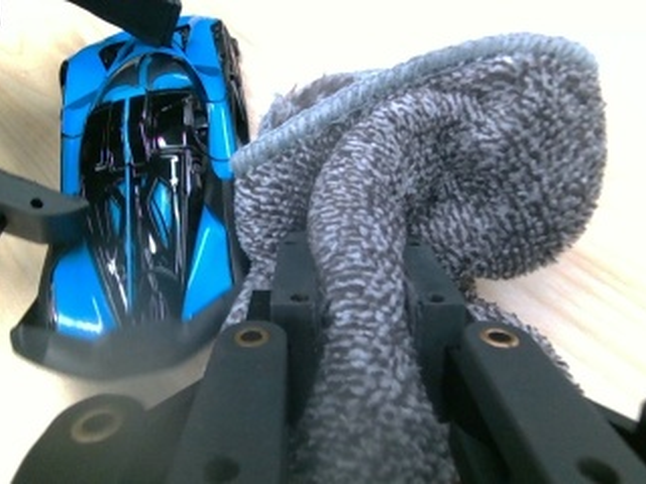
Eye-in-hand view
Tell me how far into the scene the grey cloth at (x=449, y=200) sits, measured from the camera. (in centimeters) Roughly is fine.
9 cm
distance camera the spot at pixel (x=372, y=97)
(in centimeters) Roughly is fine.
9 cm
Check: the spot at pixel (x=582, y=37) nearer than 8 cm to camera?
no
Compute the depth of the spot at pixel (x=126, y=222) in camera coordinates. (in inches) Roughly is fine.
5 in
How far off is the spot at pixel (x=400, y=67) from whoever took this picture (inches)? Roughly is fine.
4 in
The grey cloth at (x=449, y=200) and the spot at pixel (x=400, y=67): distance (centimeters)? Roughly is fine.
3 cm
